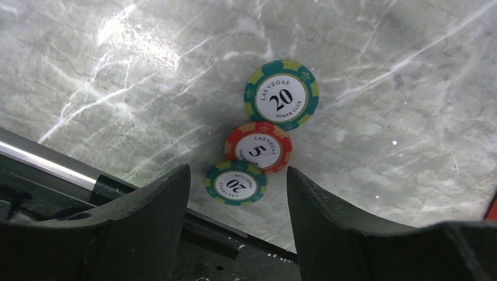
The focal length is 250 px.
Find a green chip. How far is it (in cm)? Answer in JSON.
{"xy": [235, 180], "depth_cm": 16.1}
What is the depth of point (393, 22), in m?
0.117
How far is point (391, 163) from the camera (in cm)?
16.0
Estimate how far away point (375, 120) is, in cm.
14.4
